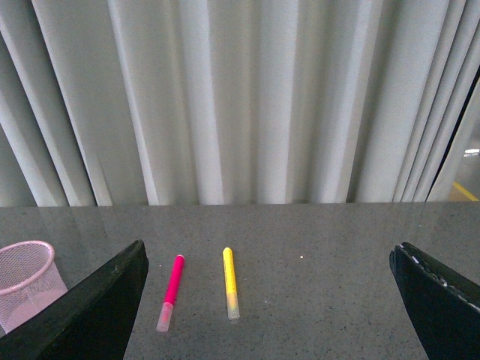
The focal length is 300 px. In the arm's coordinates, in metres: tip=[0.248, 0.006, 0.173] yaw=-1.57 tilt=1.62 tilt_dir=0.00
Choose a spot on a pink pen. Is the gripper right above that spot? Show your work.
Pink pen: at (170, 295)
Where the gripper would land: below the picture
Error right in the picture ≈ -0.118 m
Error up in the picture ≈ 0.231 m
Picture right, in the arm's axes = (cos(yaw), sin(yaw)) = (cos(-1.57), sin(-1.57)) = (0.001, -1.000)
Picture up, in the arm's axes = (-sin(yaw), cos(yaw)) = (1.000, 0.001)
Move = error right × picture right + error up × picture up = -0.118 × (0.001, -1.000) + 0.231 × (1.000, 0.001) = (0.231, 0.118) m
Target = tip + move = (0.248, 0.006) + (0.231, 0.118) = (0.479, 0.124) m
Distance to move = √(0.231² + 0.118²) = 0.259 m
Lined up (within 0.02 m)? 0.259 ≥ 0.02, so no
